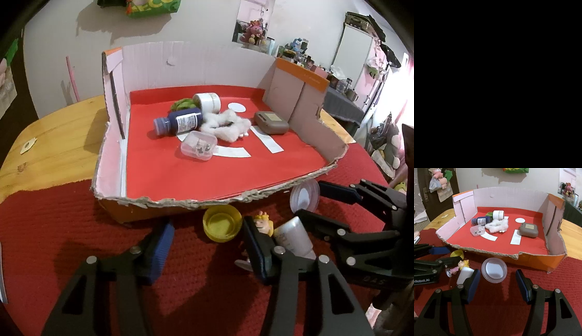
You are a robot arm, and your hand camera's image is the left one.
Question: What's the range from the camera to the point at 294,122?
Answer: 9.5in.

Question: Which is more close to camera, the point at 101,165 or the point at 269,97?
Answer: The point at 101,165.

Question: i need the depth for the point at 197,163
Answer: 6.3in.

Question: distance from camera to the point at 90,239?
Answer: 4.0in.

